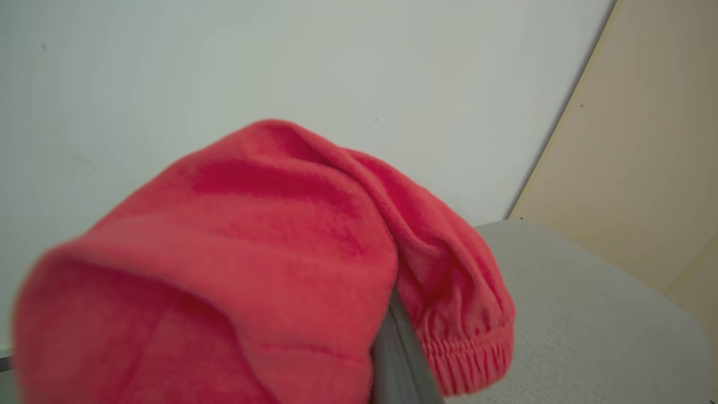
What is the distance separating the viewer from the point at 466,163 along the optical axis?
0.82 metres

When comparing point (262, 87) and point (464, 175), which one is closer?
point (262, 87)

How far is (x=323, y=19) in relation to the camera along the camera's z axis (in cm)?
45.7

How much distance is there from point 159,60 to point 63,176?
0.23 meters

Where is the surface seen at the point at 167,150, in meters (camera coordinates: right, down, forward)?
(-0.318, -0.121, 0.451)

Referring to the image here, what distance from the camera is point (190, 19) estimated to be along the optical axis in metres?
0.38

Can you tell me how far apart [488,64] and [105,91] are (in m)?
0.76

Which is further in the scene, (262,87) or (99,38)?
(262,87)

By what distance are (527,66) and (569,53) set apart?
0.14m

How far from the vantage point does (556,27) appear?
2.303ft

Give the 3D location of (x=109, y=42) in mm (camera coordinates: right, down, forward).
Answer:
(-336, -244, 352)

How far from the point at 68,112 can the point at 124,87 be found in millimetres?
83

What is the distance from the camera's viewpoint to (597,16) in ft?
2.25

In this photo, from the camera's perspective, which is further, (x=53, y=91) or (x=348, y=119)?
(x=348, y=119)

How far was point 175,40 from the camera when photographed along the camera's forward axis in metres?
0.38

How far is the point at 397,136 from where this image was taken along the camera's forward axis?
65.4 cm

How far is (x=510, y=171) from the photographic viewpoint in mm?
890

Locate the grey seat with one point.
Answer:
(589, 314)
